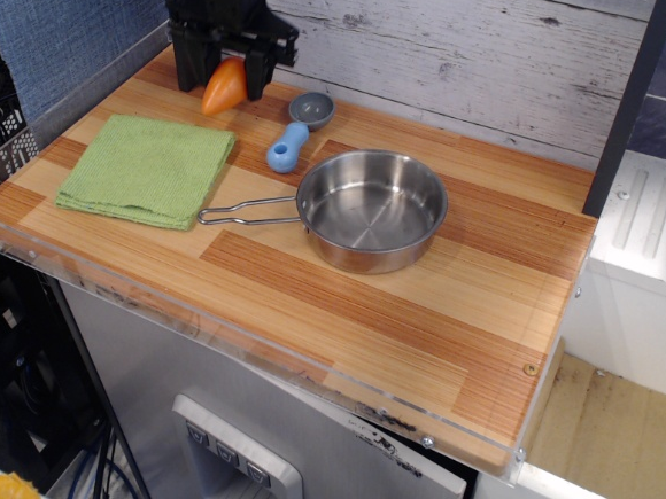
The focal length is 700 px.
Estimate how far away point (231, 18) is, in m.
0.494
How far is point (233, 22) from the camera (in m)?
0.496
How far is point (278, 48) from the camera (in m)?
0.517
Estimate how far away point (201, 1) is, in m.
0.515
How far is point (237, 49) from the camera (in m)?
0.524
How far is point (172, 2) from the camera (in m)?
0.512
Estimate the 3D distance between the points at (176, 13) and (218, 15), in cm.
4.3
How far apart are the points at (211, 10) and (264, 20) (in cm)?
3.9
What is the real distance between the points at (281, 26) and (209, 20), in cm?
5.2
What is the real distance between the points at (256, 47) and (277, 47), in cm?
1.5
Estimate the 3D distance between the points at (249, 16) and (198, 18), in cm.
3.9
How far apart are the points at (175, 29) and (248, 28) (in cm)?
6.5
